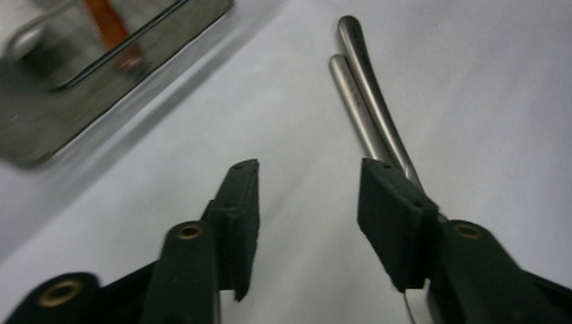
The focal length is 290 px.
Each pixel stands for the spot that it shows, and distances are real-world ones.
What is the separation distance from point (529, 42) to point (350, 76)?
0.15 meters

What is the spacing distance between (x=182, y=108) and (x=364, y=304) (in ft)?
0.45

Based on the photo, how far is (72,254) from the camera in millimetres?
130

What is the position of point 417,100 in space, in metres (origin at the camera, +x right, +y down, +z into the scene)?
(0.084, -0.040, 0.187)

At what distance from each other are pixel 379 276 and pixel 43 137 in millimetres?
170

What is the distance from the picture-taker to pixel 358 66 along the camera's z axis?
0.605 feet

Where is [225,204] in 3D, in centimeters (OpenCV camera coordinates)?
(-1.6, 1.1, 7.6)

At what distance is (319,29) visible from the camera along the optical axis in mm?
190

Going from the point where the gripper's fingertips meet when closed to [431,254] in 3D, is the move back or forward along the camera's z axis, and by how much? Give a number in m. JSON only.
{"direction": "back", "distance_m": 0.041}

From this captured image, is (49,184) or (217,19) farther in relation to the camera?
(217,19)

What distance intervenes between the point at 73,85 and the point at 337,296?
152 mm

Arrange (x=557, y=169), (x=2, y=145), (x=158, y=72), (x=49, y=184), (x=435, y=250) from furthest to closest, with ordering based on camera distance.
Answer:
1. (x=557, y=169)
2. (x=158, y=72)
3. (x=49, y=184)
4. (x=2, y=145)
5. (x=435, y=250)

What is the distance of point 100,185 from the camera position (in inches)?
5.52

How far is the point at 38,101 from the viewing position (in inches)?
4.42

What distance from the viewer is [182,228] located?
2.69 inches

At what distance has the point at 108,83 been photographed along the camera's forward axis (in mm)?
136

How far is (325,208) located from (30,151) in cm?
13.9

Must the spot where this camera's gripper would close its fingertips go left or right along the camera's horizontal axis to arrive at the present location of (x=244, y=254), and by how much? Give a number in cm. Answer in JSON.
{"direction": "left", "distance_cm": 2.0}

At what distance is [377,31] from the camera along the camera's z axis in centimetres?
19.8

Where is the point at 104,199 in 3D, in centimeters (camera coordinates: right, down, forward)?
(-8.6, 1.7, 13.9)

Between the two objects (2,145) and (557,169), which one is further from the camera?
(557,169)

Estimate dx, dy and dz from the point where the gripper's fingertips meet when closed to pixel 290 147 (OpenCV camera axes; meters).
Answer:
(-0.007, -0.016, 0.049)

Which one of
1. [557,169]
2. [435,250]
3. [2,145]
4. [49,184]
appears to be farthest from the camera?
[557,169]

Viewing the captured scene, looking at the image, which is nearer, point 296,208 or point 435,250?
point 435,250

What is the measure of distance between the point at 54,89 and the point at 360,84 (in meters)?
0.15

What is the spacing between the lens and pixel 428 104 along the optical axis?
7.38 inches

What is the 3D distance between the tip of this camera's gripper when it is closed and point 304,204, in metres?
0.04
